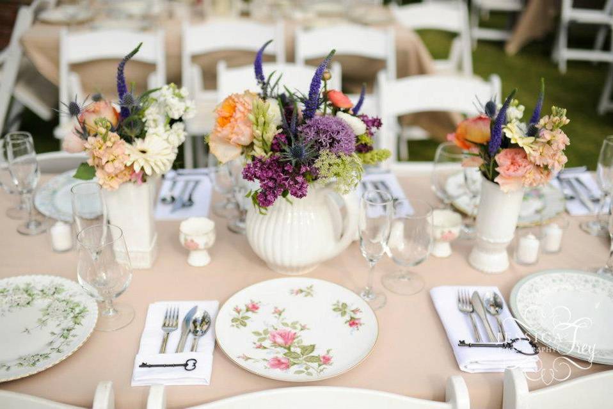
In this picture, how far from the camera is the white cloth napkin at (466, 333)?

1.51 m

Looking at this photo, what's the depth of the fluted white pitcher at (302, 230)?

1.61 m

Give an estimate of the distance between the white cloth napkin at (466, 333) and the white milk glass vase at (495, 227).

0.25 m

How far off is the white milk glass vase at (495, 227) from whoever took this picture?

1.67 m

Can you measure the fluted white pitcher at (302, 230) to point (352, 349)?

0.25 m

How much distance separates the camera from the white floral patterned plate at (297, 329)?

1.52 m

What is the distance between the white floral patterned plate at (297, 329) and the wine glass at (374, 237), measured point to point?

0.21 m

